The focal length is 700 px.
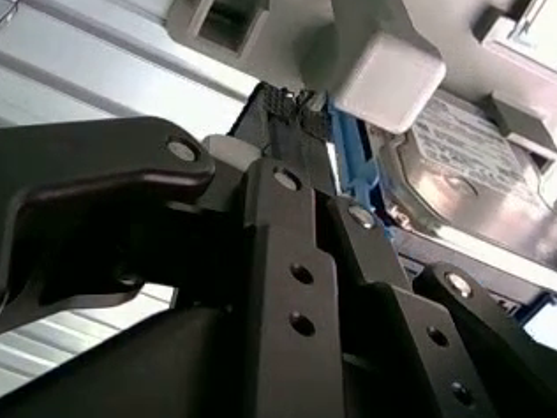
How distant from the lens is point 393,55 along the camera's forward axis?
21.5 centimetres

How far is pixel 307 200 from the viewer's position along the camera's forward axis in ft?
0.400

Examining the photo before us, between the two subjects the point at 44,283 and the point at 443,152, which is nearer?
the point at 44,283

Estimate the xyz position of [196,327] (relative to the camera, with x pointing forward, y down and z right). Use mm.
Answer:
(88, 15, -10)

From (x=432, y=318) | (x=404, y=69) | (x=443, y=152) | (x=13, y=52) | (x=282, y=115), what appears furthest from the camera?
(x=13, y=52)

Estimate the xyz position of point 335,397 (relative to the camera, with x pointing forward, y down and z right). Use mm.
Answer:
(77, 20, 6)

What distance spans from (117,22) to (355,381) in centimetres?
30.4

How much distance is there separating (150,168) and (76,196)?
14 mm

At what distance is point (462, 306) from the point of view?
0.116 metres

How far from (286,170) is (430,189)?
5.79 inches

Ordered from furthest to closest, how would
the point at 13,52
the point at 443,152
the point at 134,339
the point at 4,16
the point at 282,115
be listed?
the point at 13,52 > the point at 4,16 > the point at 443,152 > the point at 282,115 > the point at 134,339

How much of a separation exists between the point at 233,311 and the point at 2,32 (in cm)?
31.9

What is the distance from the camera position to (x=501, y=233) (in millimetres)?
263

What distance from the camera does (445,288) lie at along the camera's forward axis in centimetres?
12.0

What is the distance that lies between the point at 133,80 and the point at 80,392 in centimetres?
32.4

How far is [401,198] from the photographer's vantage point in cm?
25.1

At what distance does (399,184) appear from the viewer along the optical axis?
0.842 ft

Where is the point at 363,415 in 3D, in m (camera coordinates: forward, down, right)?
(0.087, 0.025, 0.010)

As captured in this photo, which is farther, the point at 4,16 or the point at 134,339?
the point at 4,16

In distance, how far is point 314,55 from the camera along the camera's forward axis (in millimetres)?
358

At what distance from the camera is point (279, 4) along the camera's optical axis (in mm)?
346
